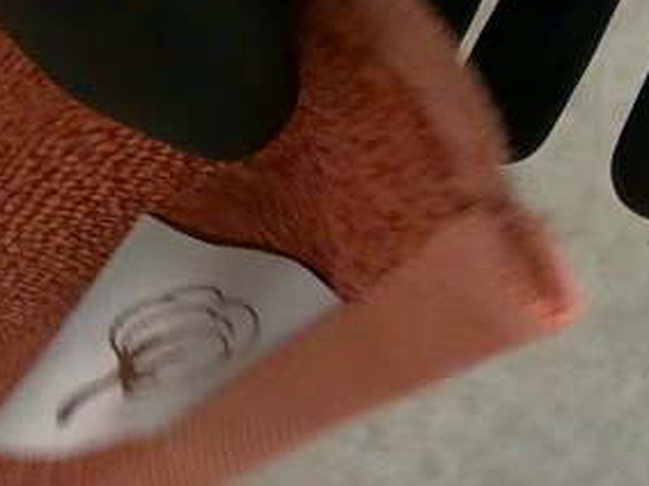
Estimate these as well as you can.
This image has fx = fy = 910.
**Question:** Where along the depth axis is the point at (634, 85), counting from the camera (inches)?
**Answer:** About 24.1in

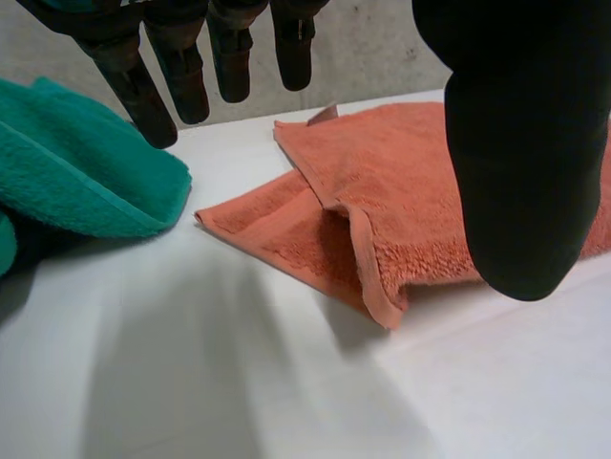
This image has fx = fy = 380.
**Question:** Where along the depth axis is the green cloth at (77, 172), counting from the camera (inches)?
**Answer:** About 9.3in

